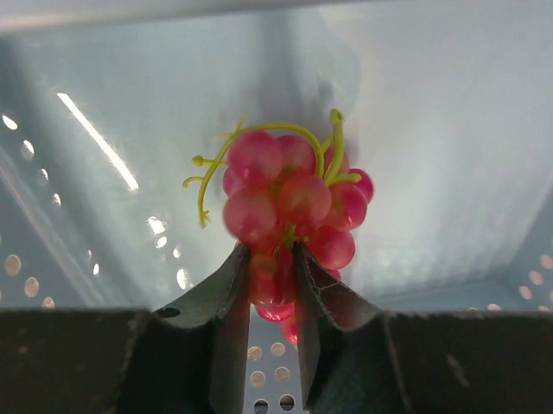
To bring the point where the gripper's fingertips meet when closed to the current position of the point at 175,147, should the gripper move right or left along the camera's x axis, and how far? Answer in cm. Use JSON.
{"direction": "left", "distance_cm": 3.9}

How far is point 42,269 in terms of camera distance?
0.15 metres

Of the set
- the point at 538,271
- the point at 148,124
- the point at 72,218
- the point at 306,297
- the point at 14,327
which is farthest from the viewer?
the point at 538,271

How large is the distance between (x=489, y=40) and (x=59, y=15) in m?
0.15

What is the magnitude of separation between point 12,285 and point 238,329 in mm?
100

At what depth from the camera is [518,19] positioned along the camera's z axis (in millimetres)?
127

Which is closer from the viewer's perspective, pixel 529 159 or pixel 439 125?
pixel 439 125

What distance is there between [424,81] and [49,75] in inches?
5.47

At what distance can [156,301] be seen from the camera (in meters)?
0.20

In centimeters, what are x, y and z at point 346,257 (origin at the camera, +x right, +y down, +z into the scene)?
(2.9, 2.0, 13.9)

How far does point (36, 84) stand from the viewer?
0.368ft

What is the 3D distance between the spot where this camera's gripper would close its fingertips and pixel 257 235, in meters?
0.03

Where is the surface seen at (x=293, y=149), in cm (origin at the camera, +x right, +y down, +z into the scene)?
(0.6, -2.2, 12.8)

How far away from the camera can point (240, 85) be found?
125mm

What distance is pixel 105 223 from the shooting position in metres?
0.15

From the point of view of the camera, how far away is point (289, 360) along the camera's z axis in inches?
8.07

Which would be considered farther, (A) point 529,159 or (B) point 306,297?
(A) point 529,159

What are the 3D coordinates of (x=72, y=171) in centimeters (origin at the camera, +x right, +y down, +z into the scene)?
(-8.2, -1.5, 13.4)

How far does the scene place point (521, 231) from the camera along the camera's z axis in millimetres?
208

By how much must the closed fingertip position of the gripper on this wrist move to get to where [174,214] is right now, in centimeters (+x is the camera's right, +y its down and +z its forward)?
(-4.6, -1.4, 0.8)

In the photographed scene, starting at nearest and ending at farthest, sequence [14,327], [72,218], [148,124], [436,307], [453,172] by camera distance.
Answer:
[14,327] → [148,124] → [72,218] → [453,172] → [436,307]

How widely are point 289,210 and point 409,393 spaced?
0.09 metres

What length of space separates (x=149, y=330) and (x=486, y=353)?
1.37 inches

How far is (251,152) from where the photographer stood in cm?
12.0

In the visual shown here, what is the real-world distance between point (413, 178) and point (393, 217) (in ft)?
0.08

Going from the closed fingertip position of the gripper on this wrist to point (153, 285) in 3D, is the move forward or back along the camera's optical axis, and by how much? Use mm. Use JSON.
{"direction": "forward", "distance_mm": 36}

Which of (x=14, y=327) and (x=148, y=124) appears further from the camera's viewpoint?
(x=148, y=124)
